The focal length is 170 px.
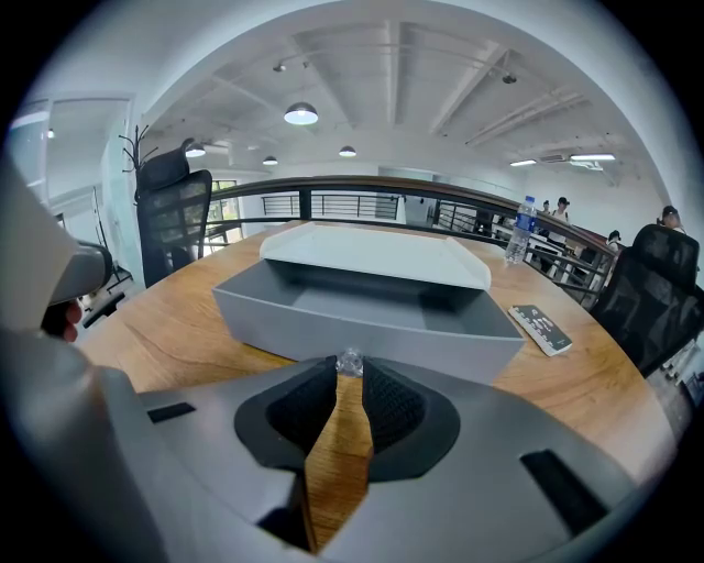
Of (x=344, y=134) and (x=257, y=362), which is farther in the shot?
(x=344, y=134)

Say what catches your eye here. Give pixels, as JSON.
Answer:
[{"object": "small clear knob", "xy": [348, 362]}]

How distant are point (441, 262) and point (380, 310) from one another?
0.292 feet

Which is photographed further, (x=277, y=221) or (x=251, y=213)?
(x=251, y=213)

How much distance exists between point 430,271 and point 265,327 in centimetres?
15.7

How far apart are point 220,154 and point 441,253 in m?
5.92

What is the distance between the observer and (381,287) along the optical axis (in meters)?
0.22

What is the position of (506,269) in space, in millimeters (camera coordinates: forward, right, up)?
(375, 442, 22)

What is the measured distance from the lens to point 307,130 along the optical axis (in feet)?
14.82

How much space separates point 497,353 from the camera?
9.8 centimetres

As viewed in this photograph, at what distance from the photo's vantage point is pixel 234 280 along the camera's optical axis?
13.7 cm

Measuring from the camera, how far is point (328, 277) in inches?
9.05

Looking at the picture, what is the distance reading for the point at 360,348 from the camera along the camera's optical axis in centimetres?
11.5

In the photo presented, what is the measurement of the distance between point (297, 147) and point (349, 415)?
7205 millimetres

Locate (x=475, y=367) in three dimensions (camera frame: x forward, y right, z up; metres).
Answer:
(0.104, 0.097, -0.071)

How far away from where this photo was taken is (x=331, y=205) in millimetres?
6069

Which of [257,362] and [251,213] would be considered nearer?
[257,362]

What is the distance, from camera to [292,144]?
16.168ft
